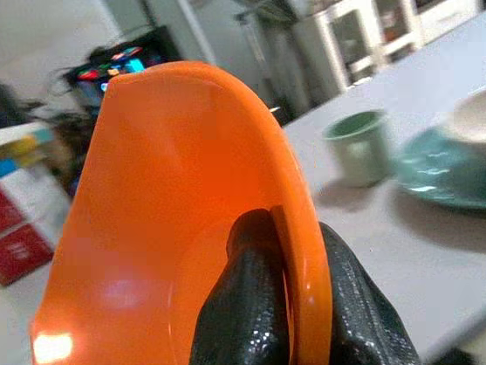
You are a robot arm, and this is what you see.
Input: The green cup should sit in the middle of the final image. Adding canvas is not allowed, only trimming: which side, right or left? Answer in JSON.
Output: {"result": "left"}
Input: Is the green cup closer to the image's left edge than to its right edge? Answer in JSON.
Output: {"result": "no"}
